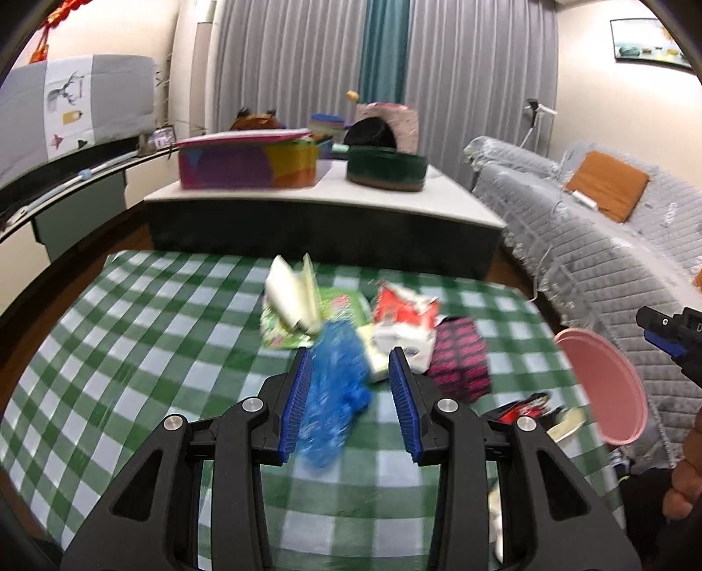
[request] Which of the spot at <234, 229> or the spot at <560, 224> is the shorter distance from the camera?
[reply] spot at <234, 229>
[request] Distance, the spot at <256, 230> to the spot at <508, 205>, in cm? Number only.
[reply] 123.1
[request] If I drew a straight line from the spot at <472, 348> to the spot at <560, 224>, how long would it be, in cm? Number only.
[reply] 88.5
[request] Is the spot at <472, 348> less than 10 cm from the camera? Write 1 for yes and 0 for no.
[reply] 0
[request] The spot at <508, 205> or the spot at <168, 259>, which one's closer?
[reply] spot at <168, 259>
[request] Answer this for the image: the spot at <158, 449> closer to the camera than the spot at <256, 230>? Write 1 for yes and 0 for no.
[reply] 1
